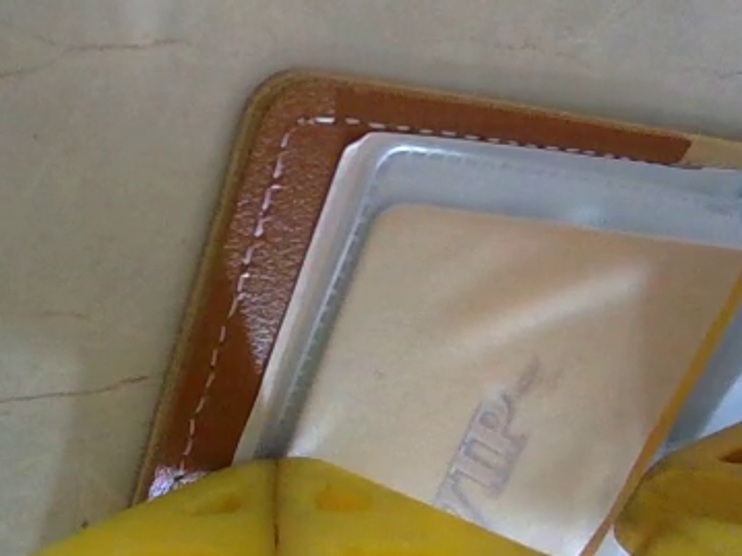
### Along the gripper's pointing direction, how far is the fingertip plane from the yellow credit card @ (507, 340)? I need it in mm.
11mm

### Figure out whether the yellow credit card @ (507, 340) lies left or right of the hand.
Right

